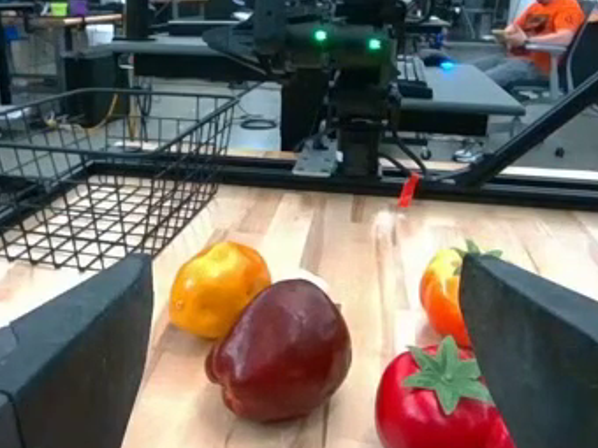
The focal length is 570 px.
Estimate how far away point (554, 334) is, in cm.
7.7
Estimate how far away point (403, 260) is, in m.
0.56
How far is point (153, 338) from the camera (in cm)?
42.7
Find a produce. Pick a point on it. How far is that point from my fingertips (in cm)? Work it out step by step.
Where the fingertips would meet: at (311, 276), depth: about 11.0 cm
Produce: at (278, 364), depth: about 32.0 cm
Ahead = object depth - fingertip depth = 32.0 - 11.0 = 21.0 cm
Right of the fingertips: about 0.1 cm
Down from the fingertips: about 8.6 cm
Total distance = sqrt(ahead^2 + right^2 + down^2) = sqrt(21.0^2 + 0.1^2 + 8.6^2) = 22.7 cm
